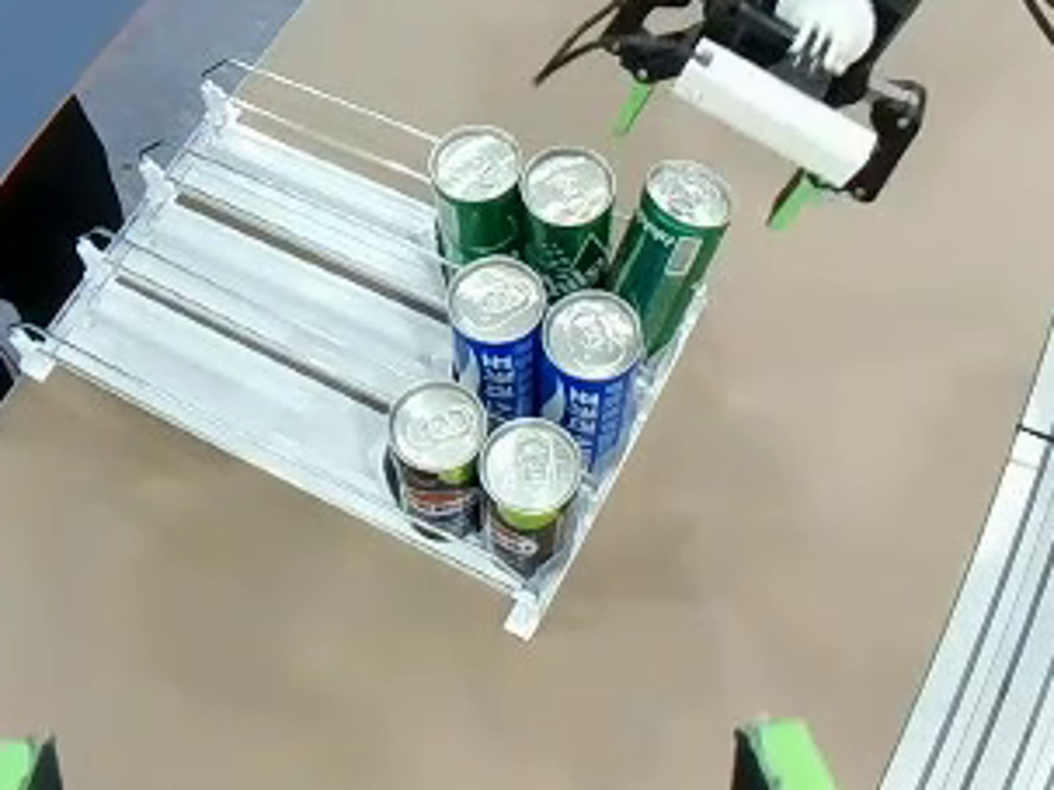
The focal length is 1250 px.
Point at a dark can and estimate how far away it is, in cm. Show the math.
Position in the image: (680, 231)
Edge pixels: (623, 239), (705, 271)
Apparent size = √((705 - 623)² + (271 - 239)²) = 88 px
Real size ≈ 4.8 cm
Distance = focal length × real size / apparent size = 1250 × 4.8 / 88 = 68.2 cm
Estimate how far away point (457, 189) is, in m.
0.681
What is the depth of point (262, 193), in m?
0.855
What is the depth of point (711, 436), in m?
0.754
